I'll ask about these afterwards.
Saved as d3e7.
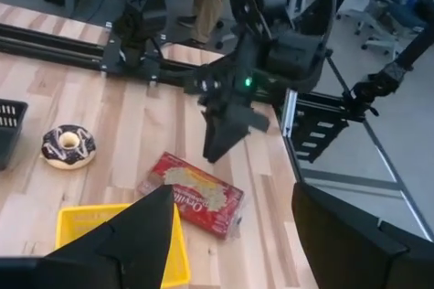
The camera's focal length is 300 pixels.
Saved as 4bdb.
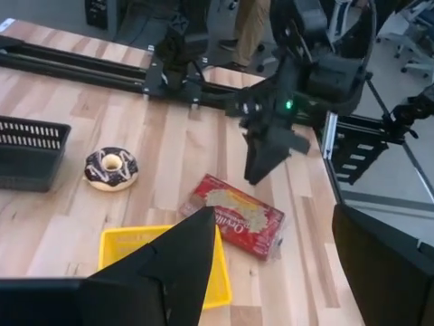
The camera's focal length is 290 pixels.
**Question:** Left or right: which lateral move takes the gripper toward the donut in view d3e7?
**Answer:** left

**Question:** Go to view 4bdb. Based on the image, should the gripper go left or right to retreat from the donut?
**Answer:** right

